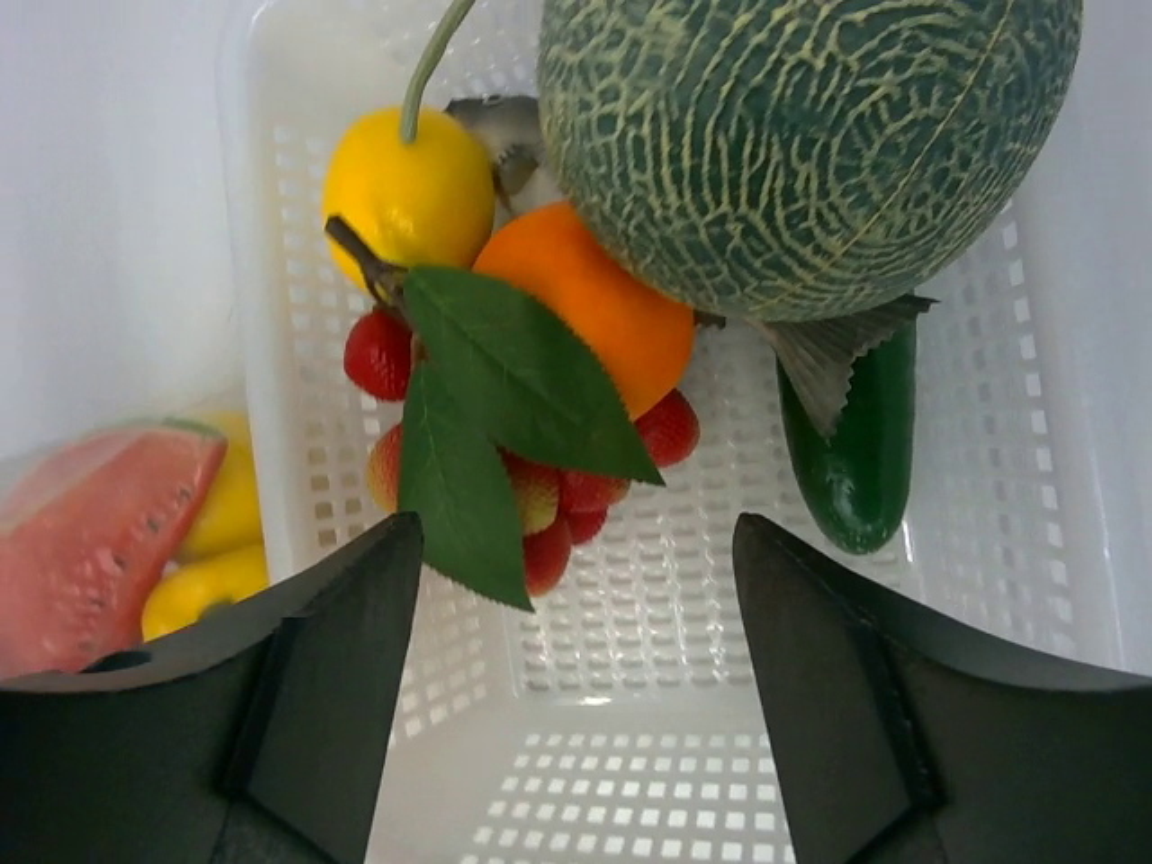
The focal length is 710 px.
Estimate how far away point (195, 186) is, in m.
0.397
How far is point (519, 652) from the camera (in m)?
0.335
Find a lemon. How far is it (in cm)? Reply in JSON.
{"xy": [418, 198], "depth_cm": 23.9}
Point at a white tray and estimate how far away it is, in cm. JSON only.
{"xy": [585, 729], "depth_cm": 31.6}
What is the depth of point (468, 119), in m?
0.286
